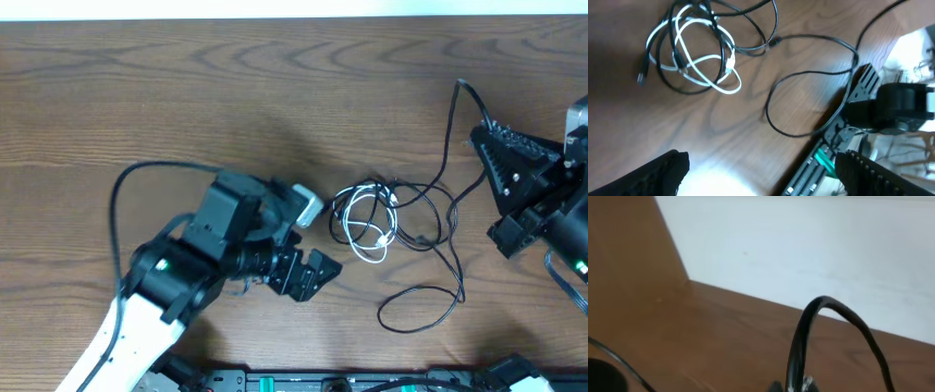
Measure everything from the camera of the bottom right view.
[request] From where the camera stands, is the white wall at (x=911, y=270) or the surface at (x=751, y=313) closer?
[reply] The white wall at (x=911, y=270)
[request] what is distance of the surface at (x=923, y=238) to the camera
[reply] 57.2 cm
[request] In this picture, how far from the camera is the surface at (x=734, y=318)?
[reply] 95.4 cm
